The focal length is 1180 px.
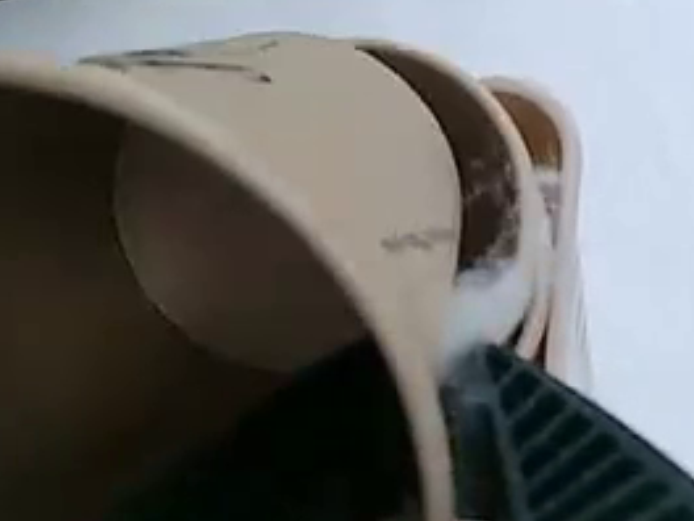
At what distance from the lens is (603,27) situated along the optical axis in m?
0.38

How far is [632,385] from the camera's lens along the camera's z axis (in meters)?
0.34

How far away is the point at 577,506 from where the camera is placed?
0.346 ft

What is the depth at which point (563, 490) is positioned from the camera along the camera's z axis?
0.11 metres

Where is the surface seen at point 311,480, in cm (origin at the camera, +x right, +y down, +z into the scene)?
(-0.3, 2.1, 11.4)

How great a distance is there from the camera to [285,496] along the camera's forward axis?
4.37 inches

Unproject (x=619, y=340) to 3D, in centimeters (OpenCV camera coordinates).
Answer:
(7.9, 2.4, 34.1)

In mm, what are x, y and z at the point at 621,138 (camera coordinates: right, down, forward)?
(86, -39, 365)

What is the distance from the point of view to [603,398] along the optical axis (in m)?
0.34

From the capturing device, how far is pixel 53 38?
0.44m

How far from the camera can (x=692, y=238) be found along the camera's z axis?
0.35 metres

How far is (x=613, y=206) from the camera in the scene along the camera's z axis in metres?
0.36
